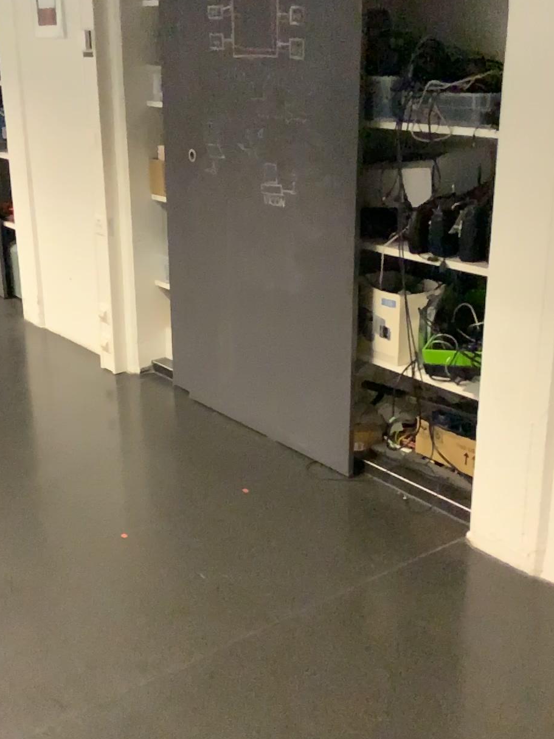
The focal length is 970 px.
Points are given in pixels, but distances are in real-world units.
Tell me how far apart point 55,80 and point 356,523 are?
8.79ft

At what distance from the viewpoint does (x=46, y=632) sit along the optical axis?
2553mm

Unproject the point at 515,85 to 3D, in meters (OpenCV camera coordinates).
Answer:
(0.61, -0.73, 2.50)

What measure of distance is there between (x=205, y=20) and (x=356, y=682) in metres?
2.41

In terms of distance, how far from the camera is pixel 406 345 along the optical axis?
3.24 m

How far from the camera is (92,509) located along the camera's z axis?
127 inches

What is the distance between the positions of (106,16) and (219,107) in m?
0.84

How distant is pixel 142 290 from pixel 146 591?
6.36 ft

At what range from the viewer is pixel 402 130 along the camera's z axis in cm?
300

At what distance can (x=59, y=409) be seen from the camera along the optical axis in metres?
4.08

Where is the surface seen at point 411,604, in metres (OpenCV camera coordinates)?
(0.37, 0.65, 2.69)

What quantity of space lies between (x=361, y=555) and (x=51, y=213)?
2.74 metres

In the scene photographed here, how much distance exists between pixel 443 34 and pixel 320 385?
1.28m

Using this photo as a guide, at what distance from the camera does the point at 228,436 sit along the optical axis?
3.83 metres

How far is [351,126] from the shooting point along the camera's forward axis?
121 inches

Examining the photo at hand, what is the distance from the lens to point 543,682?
236 centimetres

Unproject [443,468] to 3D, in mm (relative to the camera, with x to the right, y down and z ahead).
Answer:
(561, 334, 3294)

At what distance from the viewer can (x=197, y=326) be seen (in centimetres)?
408
